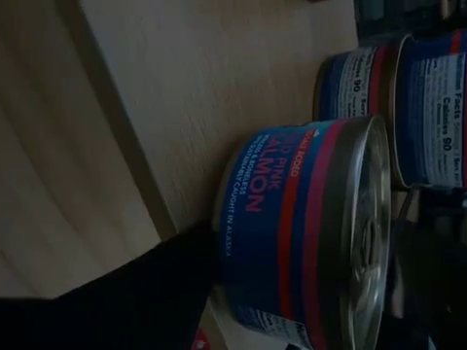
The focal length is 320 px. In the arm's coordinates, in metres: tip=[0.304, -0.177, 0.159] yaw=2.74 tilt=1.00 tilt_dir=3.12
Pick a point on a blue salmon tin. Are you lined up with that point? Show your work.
Blue salmon tin: pixel (302, 228)
Where the gripper would land if lowered vertically: (77, 198)
Gap right in the image ≈ -0.022 m, ignoring height (the point only appears right of the landing spot because of the viewpoint)
Gap up in the image ≈ 0.006 m, ignoring height (the point only appears below the landing spot because of the viewpoint)
Image right, in the arm's axes = (cos(yaw), sin(yaw)) = (cos(2.74), sin(2.74)) = (-0.920, 0.391)
Image up, in the arm's axes = (-sin(yaw), cos(yaw)) = (-0.391, -0.920)
Move = gap right × image right + gap up × image up = -0.022 × (-0.920, 0.391) + 0.006 × (-0.391, -0.920) = (0.018, -0.014) m
Goal = tip + move = (0.304, -0.177) + (0.018, -0.014) = (0.322, -0.191) m
Length of the move = √(0.018² + (-0.014)²) = 0.023 m
Lined up (within 0.02 m)? 0.023 ≥ 0.02, so no
